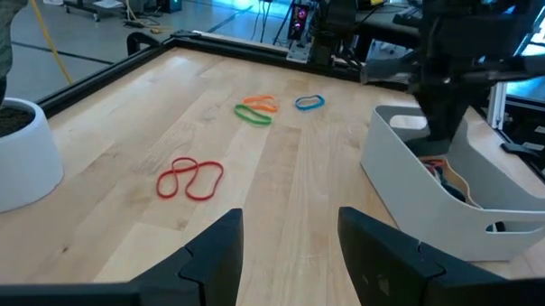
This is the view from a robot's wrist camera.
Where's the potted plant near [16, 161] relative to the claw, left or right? To bring the tool in line with the potted plant near [16, 161], nudge it left.
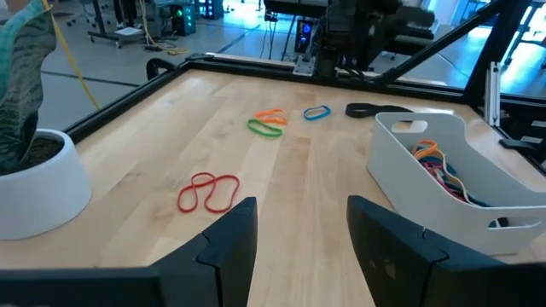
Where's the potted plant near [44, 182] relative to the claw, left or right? To bring the tool in line with the potted plant near [44, 182], nudge it left.
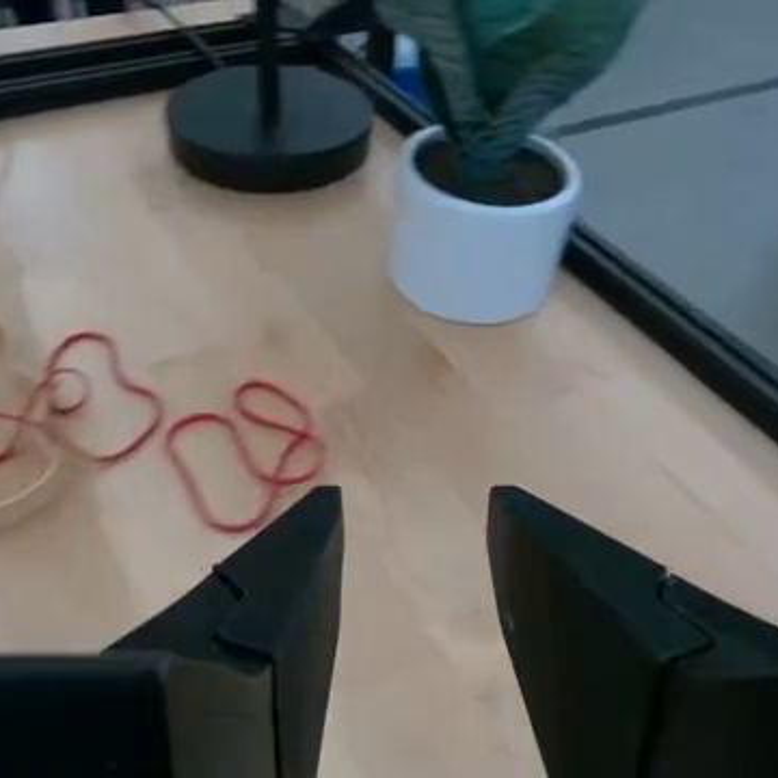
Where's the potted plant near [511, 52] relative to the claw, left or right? To bring the tool in line with the potted plant near [511, 52], nudge it right.
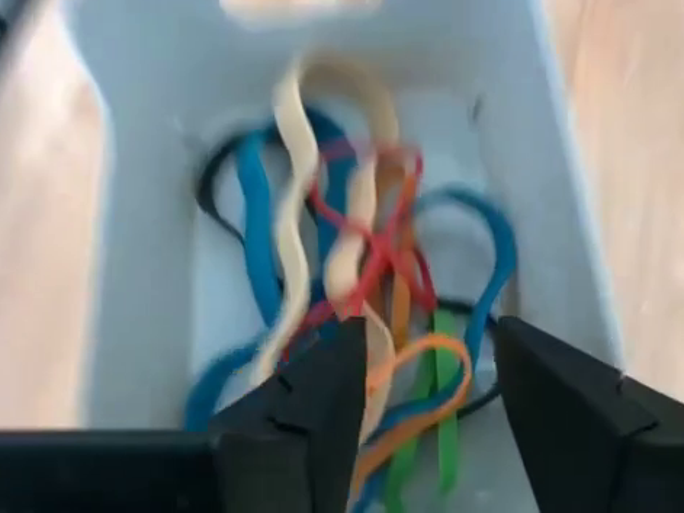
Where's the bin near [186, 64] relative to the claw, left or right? To bring the tool in line with the bin near [186, 64], nudge it left.
